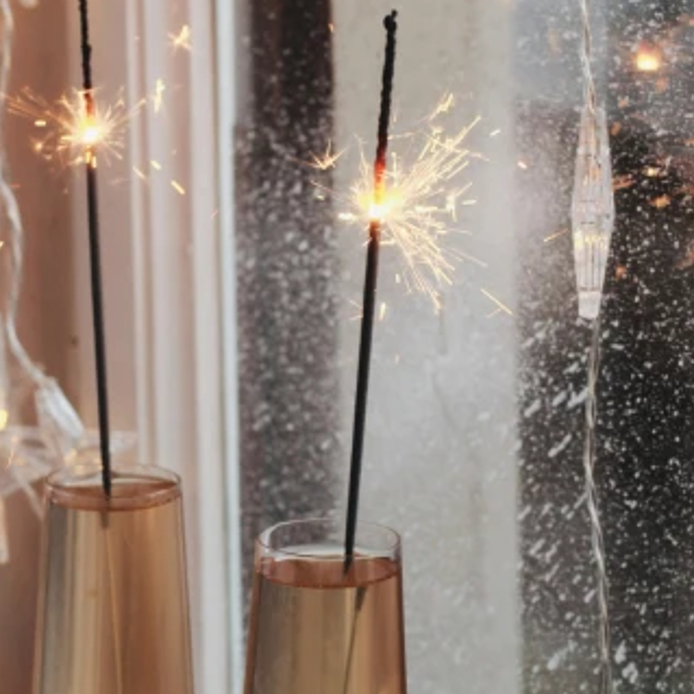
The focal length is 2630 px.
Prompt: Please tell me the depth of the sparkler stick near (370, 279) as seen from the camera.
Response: From the lens, the sparkler stick near (370, 279) is about 74.6 cm away.

